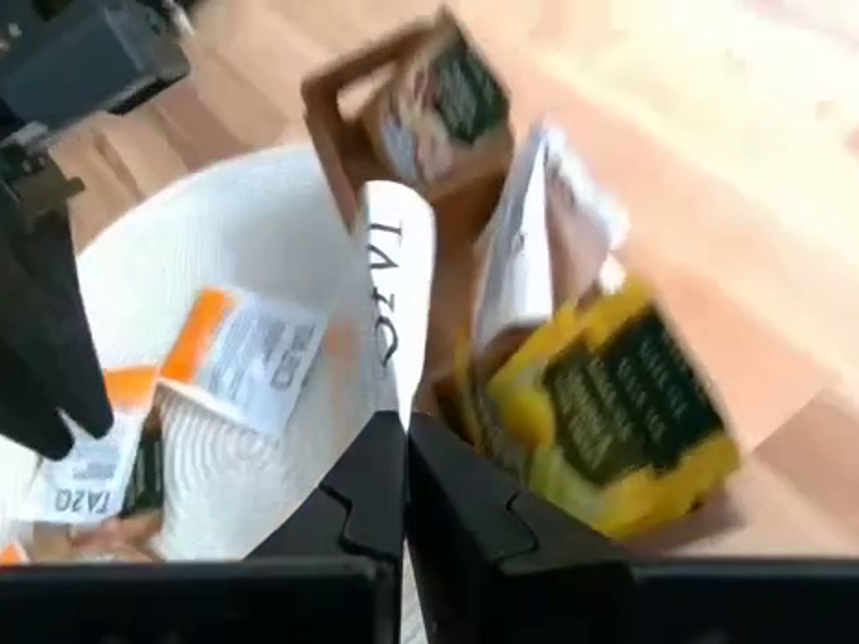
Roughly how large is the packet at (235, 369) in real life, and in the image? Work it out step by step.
Real size ≈ 6.5 cm
Edge pixels: (217, 413), (266, 297)
Size in the image = √((266 − 217)² + (413 − 297)²) = 126 px
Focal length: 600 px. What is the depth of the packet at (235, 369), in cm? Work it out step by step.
Distance from the camera = focal length × real size / size in the image = 600 × 6.5 / 126 = 31.0 cm
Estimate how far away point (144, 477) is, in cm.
28.8
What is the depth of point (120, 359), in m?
0.329
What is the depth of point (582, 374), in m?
0.183
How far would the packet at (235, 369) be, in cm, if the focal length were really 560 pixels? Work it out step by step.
Distance from the camera = focal length × real size / size in the image = 560 × 6.5 / 126 = 28.9 cm
